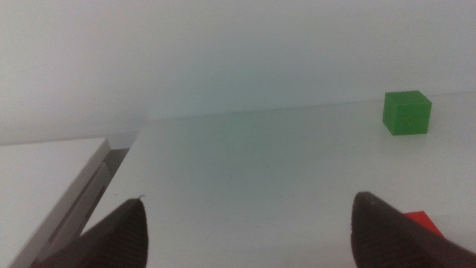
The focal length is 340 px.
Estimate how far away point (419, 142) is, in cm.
49.3
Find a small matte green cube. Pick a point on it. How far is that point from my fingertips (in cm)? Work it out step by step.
Where the fingertips would meet: at (252, 216), depth ≈ 11.9 cm
Small matte green cube: at (407, 106), depth ≈ 49.1 cm
Ahead = object depth − fingertip depth = 49.1 − 11.9 = 37.2 cm
Right of the fingertips ≈ 23.6 cm
Down from the fingertips ≈ -7.1 cm
Total distance = √(ahead² + right² + down²) = √(37.2² + 23.6² + (-7.1)²) = 44.6 cm
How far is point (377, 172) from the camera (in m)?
0.438
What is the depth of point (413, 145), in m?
0.486
